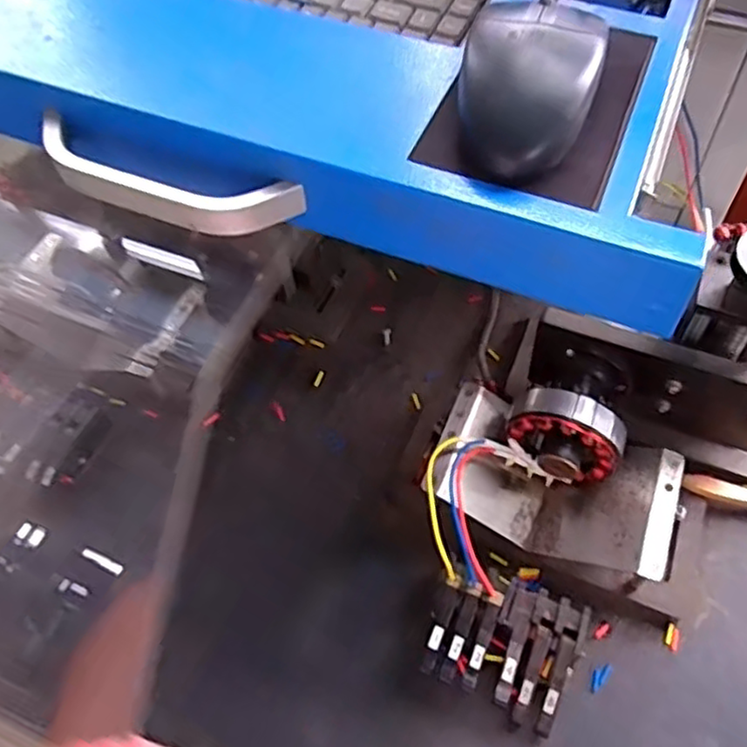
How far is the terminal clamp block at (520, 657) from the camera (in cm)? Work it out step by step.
Edges: (431, 612), (574, 671)
True size ≈ 11.0 cm
Size in pixels = sqrt((574 - 431)^2 + (671 - 612)^2) = 155 px
Focal length ≈ 690 px
Distance from the camera = focal length * true size / size in pixels = 690 * 11.0 / 155 = 49.0 cm
